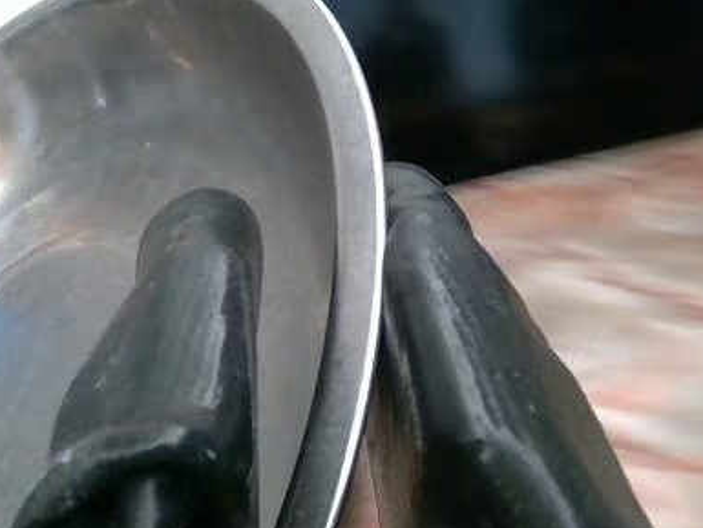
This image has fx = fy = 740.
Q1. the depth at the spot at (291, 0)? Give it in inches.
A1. Depth: 4.4 in.

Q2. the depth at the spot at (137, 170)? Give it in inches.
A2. Depth: 6.2 in.

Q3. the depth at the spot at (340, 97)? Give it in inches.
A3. Depth: 3.6 in.

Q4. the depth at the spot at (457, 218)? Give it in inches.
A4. Depth: 3.2 in.

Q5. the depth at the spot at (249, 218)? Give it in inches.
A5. Depth: 3.3 in.

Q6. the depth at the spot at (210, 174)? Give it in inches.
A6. Depth: 5.6 in.

